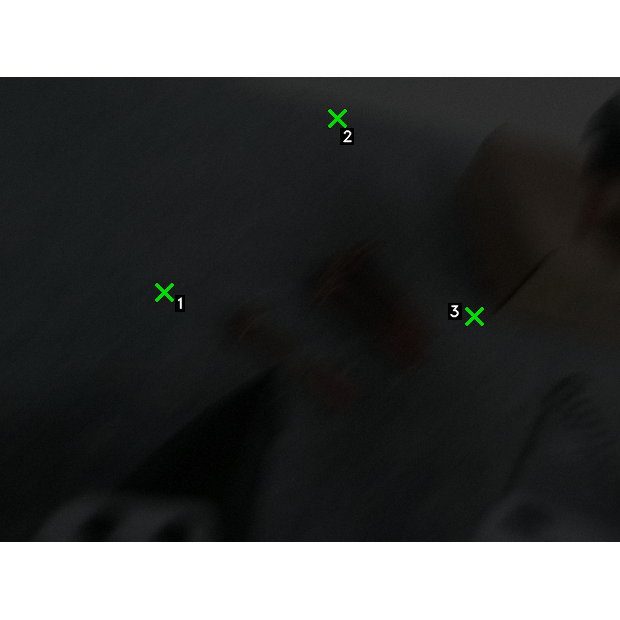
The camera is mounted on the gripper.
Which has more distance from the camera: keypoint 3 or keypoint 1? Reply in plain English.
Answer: Of the two, keypoint 1 and keypoint 3, the farther is keypoint 3.
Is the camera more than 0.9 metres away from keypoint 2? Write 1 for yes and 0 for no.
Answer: 0
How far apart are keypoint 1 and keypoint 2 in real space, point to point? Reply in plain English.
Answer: distance from keypoint 1 to keypoint 2 is roughly 0.268 metres
